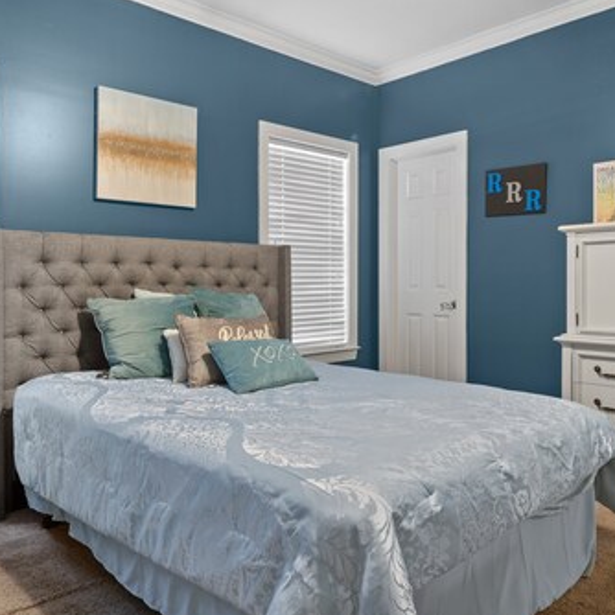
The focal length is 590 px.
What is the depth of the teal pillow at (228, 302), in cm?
310.4
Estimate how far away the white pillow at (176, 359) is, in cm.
267.8
